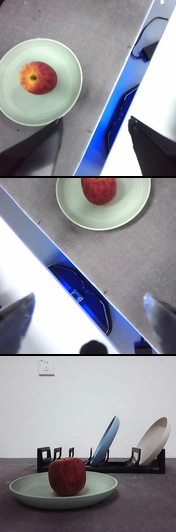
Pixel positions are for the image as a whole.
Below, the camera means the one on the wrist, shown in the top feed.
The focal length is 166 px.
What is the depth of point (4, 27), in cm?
42.6
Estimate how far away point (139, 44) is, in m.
1.175
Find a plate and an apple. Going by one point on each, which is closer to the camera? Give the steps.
Plate: pixel (20, 106), depth ~ 37.8 cm
Apple: pixel (38, 78), depth ~ 32.9 cm
Compare the depths: 32.9 < 37.8
Closer to the camera: apple
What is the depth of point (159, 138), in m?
0.093
